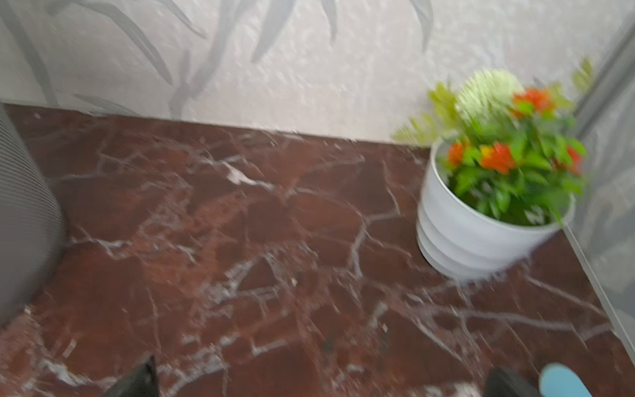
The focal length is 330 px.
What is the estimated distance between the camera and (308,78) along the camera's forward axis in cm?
48.1

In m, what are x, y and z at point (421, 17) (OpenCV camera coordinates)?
(0.131, -0.215, 0.416)

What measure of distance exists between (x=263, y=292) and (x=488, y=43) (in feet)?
1.33

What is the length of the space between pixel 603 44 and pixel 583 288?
29.1 centimetres

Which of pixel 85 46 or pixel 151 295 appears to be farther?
pixel 85 46

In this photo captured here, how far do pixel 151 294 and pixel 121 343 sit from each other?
0.05m

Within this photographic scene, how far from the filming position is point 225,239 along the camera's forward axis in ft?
1.25

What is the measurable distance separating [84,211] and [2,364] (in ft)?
0.52

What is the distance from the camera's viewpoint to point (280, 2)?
0.41m

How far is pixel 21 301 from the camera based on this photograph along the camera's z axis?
0.31 meters

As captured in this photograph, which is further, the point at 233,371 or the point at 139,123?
the point at 139,123

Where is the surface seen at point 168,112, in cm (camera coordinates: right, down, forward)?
(-24.1, -13.1, 53.3)

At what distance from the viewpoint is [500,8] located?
1.321 ft

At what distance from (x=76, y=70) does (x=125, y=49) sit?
9.6cm

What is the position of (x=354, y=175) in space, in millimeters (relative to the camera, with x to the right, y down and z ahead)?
(52, -30, 464)

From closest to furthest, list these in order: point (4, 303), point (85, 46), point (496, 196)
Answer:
point (496, 196) → point (4, 303) → point (85, 46)

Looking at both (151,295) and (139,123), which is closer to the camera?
(151,295)

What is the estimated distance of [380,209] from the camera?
0.43 metres

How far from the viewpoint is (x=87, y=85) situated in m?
0.51

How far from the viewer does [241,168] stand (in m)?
0.45

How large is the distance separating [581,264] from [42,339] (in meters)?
0.57

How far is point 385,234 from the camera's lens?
40.4 centimetres

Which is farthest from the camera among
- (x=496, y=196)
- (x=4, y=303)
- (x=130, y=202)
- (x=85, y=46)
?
(x=85, y=46)
